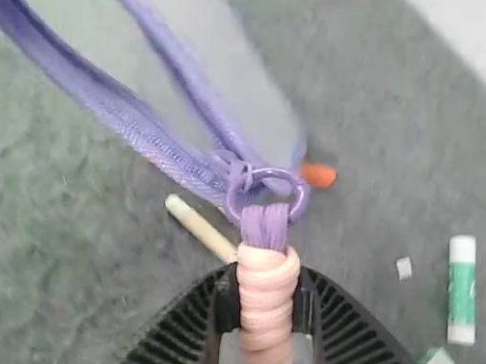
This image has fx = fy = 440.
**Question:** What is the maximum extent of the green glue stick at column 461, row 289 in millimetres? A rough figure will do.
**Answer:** The true length of the green glue stick at column 461, row 289, not its pixel size, is 84 mm.

